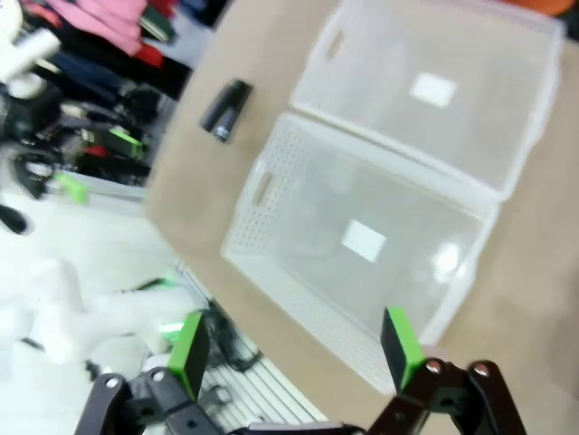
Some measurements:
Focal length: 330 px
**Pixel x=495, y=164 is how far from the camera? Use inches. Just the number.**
12.2

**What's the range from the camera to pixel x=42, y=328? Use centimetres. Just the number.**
49.8

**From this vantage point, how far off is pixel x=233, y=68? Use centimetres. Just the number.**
60.4

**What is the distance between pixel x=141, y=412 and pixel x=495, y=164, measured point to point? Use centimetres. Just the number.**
37.5

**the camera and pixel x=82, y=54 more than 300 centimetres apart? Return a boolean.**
False

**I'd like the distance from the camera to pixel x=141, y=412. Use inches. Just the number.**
3.4

